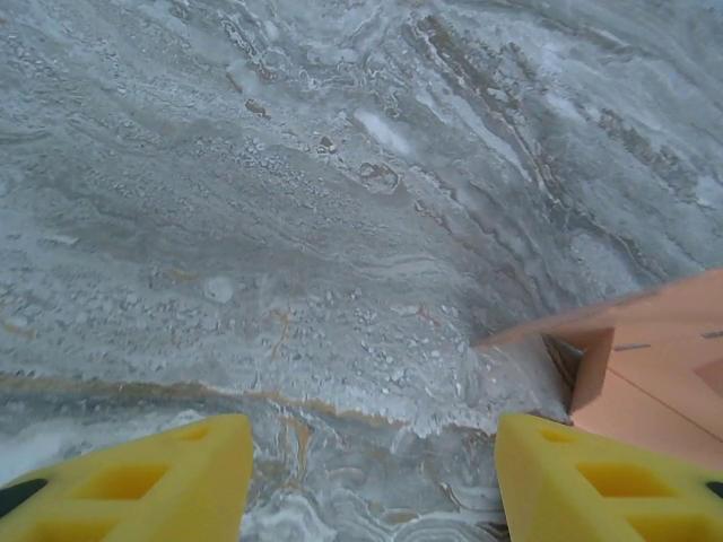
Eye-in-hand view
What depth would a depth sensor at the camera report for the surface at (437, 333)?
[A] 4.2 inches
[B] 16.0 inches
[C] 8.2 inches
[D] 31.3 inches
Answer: C
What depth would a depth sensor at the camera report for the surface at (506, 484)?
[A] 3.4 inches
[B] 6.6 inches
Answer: A
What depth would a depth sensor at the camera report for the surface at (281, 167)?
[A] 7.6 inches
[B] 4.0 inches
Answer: A
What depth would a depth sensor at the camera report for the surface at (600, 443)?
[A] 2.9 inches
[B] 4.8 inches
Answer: A
